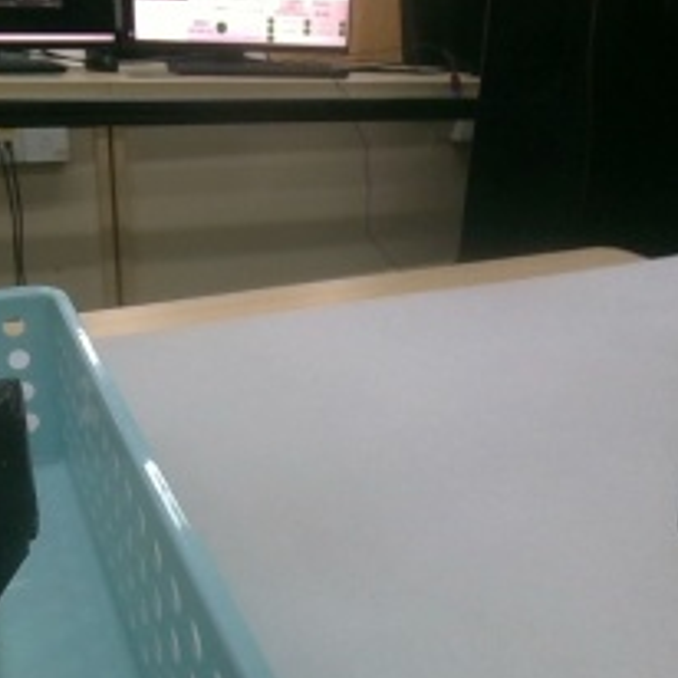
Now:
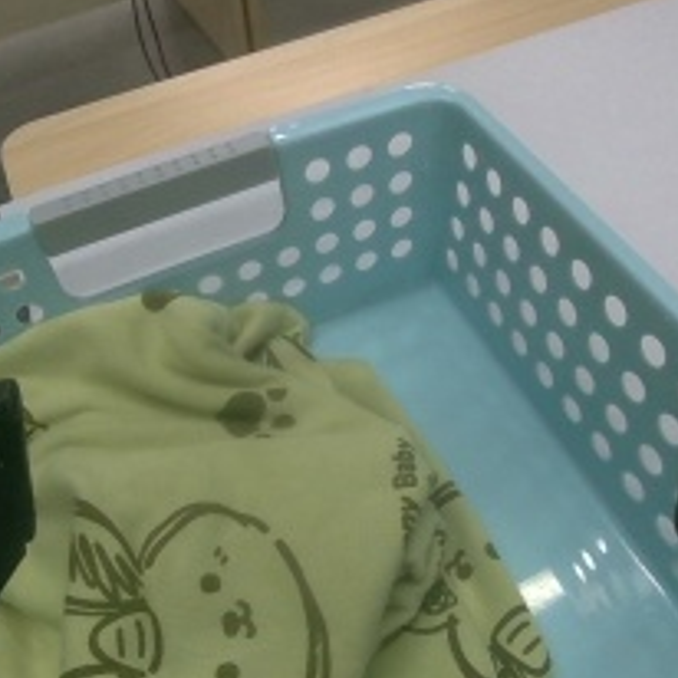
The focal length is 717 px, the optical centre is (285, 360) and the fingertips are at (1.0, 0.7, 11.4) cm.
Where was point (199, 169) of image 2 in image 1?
out of view
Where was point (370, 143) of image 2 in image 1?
out of view
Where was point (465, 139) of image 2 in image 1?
[56, 326]
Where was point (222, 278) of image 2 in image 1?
out of view
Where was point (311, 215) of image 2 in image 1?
out of view
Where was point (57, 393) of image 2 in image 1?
out of view
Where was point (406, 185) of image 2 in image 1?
[24, 363]
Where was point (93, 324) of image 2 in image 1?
out of view
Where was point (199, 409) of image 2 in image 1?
out of view
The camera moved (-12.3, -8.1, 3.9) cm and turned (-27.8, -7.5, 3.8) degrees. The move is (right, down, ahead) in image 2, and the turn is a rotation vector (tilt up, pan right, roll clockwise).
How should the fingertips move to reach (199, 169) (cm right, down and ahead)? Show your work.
Same point in image 1: out of view, so can't triangulate
Depth by eye ~ 22.5 cm
Right of the camera = (x - centre x) * depth / focal length = (199 - 285) * 22.5 / 717 = -2.7 cm
Down from the camera = (y - centre y) * depth / focal length = (169 - 360) * 22.5 / 717 = -6.0 cm
Offset = (right, down, depth) - fingertips = (-2.7, -6.0, 22.5) - (1.0, 0.7, 11.4) = (-3.7, -6.7, 11.1) cm
Between the fingers? no
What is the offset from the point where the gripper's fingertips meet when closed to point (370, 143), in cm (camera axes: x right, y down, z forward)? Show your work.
Same point in image 1: out of view, so can't triangulate
Depth by eye ~ 23.9 cm
Right of the camera = (x - centre x) * depth / focal length = (370 - 285) * 23.9 / 717 = 2.8 cm
Down from the camera = (y - centre y) * depth / focal length = (143 - 360) * 23.9 / 717 = -7.2 cm
Offset = (right, down, depth) - fingertips = (2.8, -7.2, 23.9) - (1.0, 0.7, 11.4) = (1.8, -7.9, 12.5) cm
Between the fingers? no
